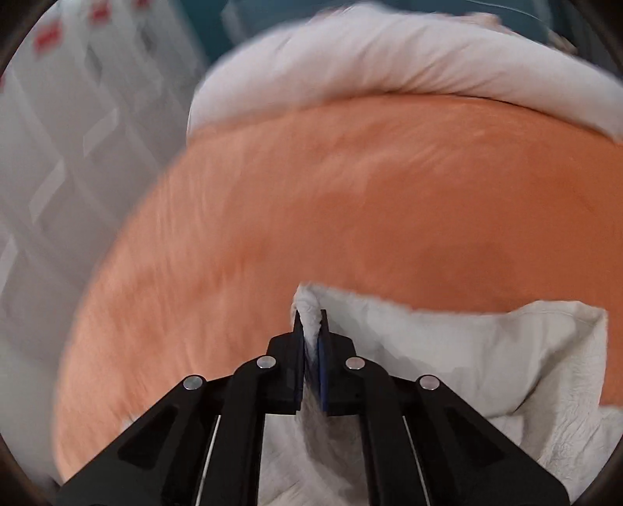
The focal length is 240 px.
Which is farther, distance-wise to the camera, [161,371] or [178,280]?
[178,280]

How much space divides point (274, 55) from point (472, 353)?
2.096 feet

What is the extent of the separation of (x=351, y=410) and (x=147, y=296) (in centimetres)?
29.6

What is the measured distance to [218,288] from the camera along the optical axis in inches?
8.89

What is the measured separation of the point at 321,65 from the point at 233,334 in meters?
0.523

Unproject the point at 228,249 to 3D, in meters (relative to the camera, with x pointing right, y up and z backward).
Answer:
(-0.090, 0.007, -0.255)

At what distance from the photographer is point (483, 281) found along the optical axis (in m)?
0.144

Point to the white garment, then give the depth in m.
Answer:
[486,343], 0.118 m

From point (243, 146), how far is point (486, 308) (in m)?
0.469

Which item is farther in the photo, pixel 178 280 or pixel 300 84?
pixel 300 84

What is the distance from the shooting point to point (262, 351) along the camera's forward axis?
172 millimetres

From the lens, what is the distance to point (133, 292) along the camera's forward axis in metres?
0.274

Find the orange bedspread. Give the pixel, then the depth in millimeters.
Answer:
(350,202), 235 millimeters

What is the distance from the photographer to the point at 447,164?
8.80 inches

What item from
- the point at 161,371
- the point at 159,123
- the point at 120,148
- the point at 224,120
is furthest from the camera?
the point at 159,123

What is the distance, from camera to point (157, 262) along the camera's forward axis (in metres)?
0.294

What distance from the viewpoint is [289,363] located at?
83mm

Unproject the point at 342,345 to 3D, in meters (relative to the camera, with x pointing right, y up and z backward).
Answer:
(0.013, -0.037, -0.094)

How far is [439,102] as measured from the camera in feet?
1.045
